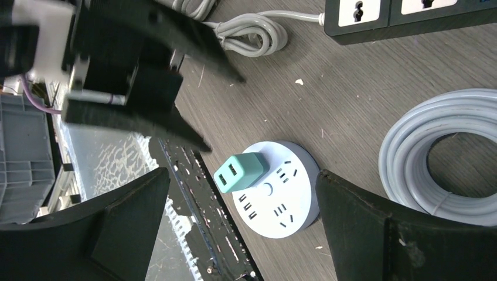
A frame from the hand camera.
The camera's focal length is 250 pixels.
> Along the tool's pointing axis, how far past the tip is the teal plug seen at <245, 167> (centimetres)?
6.1 centimetres
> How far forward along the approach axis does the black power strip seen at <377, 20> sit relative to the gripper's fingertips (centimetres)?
12.9 centimetres
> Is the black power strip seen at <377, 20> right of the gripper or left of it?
right
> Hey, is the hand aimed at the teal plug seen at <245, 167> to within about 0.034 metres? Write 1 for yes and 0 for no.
0
